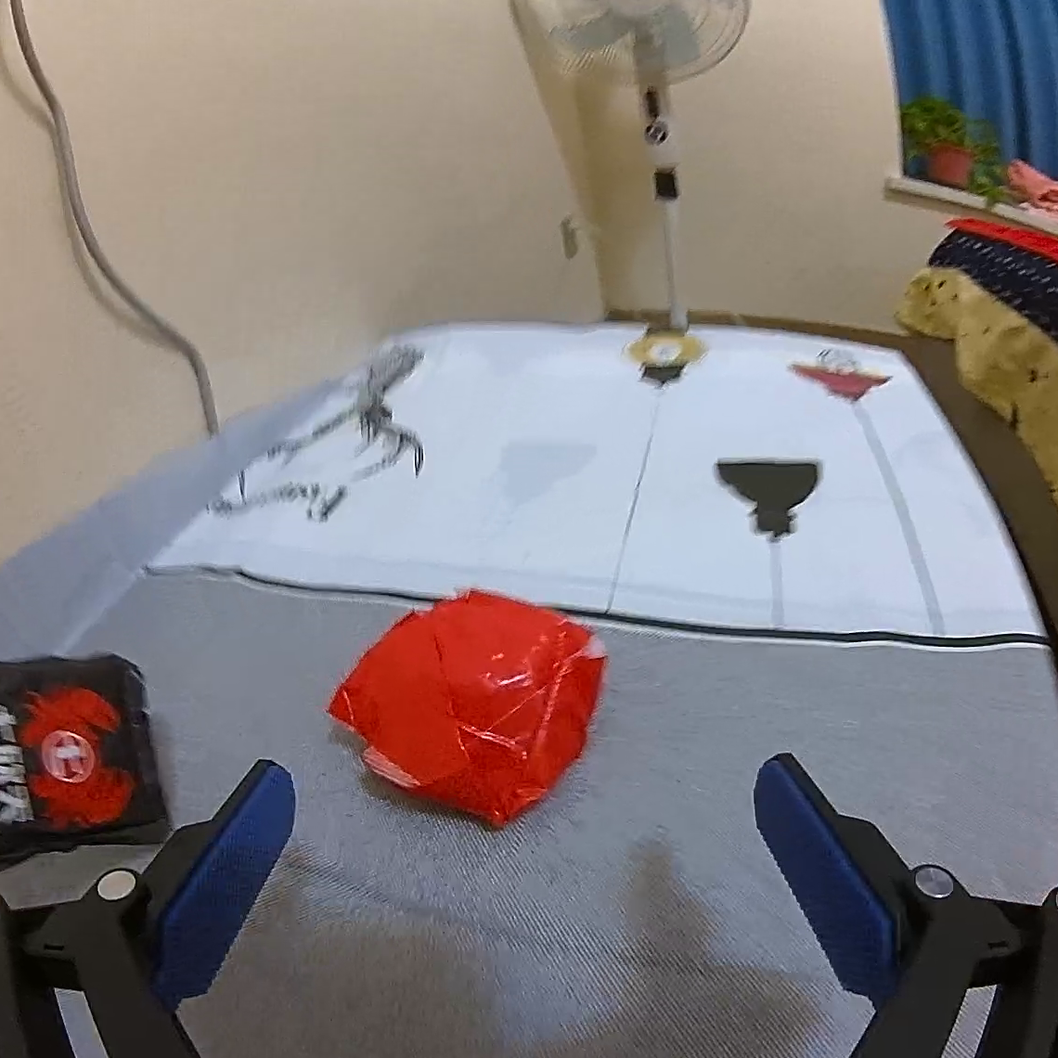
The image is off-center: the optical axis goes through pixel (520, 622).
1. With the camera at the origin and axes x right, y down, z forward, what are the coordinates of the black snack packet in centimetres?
(-16.0, 4.9, 13.7)
